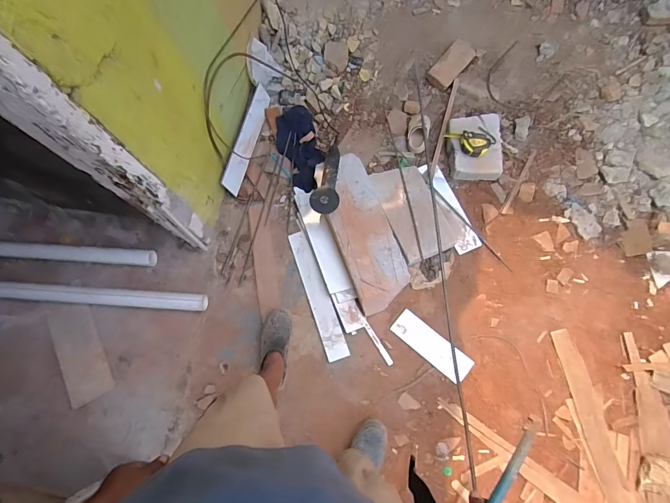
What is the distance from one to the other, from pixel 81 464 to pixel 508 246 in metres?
1.662

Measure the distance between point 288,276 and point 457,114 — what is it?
958 mm

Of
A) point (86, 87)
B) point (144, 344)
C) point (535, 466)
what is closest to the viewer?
point (86, 87)

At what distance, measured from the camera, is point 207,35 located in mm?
1128

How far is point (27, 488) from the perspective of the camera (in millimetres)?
1156

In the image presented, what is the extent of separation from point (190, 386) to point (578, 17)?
230.7 cm

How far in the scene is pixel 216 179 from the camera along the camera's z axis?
1.354 metres

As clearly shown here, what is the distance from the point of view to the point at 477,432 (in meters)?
1.213

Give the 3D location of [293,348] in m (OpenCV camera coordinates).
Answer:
(-0.147, 0.342, 1.299)

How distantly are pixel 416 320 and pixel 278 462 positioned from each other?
3.068ft

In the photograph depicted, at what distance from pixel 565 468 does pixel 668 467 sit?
28.6 centimetres

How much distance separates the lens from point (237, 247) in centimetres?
142.1

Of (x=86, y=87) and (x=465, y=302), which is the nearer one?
(x=86, y=87)

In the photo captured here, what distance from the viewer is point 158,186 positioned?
3.356ft

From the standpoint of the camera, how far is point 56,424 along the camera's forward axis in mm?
1261

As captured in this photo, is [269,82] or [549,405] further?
[269,82]

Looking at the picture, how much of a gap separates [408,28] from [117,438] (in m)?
1.966

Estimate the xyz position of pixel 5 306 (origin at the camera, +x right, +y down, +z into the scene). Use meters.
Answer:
(-1.219, 0.202, 1.367)

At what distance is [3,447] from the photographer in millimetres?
1230

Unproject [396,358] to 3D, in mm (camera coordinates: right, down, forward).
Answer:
(215, 372, 1283)

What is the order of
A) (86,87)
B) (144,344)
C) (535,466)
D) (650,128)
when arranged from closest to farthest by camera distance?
(86,87)
(535,466)
(144,344)
(650,128)

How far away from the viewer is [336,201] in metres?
1.256

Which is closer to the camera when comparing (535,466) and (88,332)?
(535,466)
